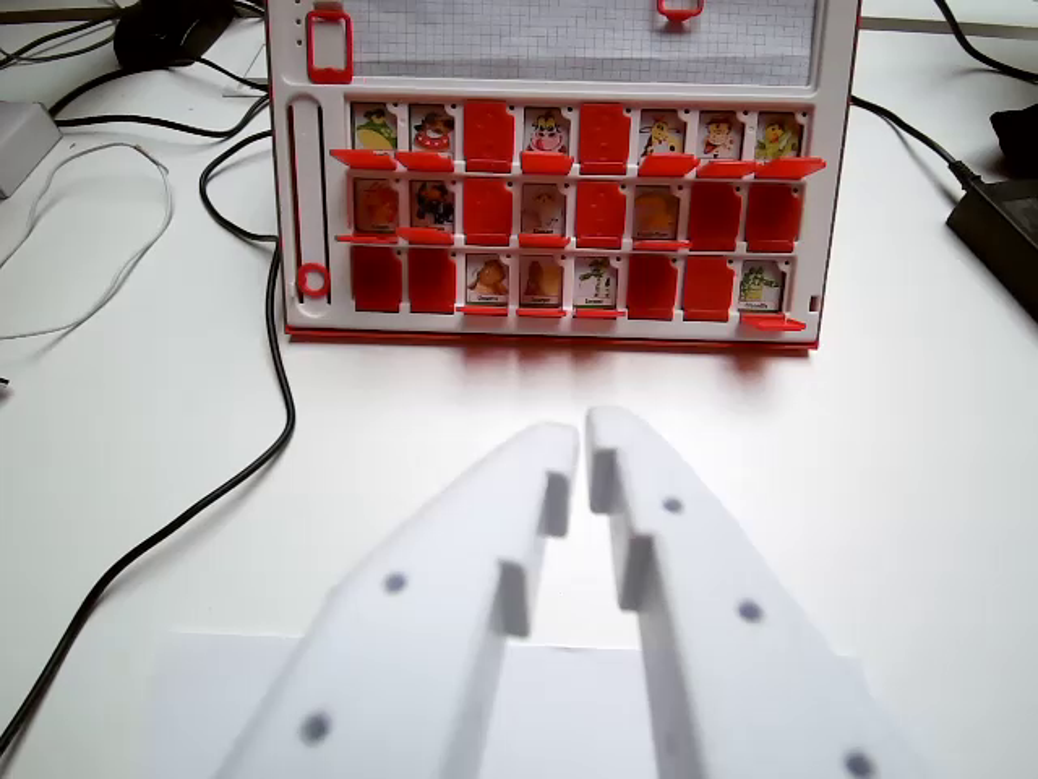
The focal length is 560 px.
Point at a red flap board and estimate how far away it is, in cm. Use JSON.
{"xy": [552, 333], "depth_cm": 32.8}
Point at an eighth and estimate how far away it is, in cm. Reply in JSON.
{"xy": [763, 286], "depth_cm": 32.4}
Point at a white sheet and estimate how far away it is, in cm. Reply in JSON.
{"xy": [211, 682], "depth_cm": 22.8}
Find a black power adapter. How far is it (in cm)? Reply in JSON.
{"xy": [998, 228], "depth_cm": 35.8}
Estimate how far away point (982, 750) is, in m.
0.21
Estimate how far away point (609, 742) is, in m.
0.22
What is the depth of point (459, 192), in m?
0.32
